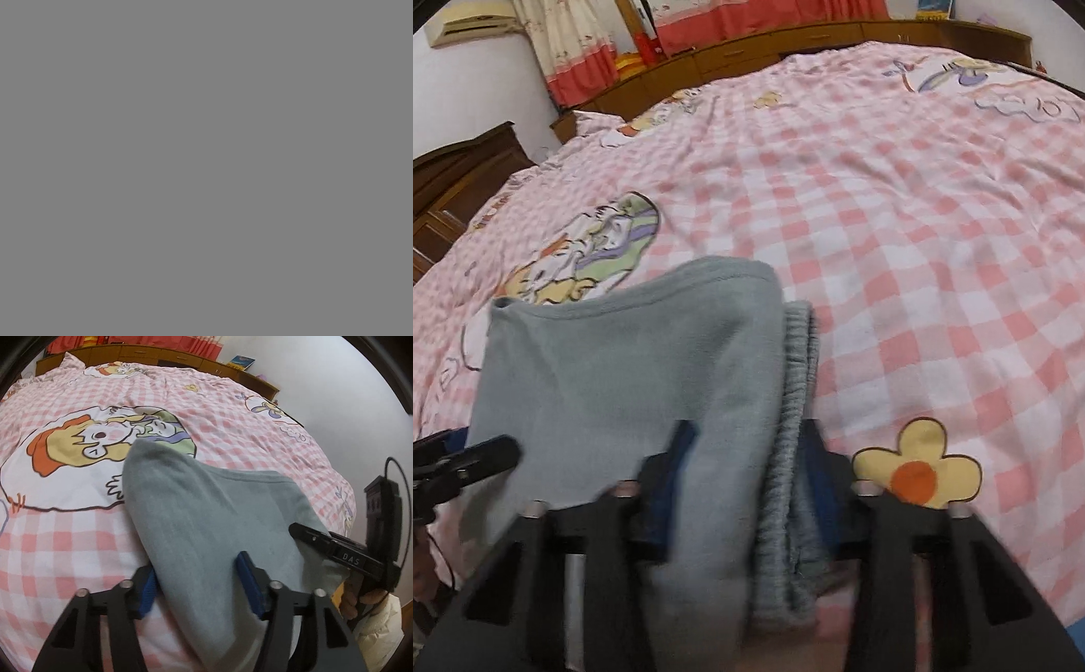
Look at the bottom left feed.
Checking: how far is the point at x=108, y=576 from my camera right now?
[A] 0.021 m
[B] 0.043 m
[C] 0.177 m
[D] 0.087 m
D
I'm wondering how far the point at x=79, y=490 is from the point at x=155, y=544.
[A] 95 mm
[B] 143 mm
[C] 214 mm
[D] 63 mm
A
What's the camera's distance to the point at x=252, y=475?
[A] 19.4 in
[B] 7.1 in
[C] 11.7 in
B
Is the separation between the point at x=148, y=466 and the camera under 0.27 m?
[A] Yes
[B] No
A
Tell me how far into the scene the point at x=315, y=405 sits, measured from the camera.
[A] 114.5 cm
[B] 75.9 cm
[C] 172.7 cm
A
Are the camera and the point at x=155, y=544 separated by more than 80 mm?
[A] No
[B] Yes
B
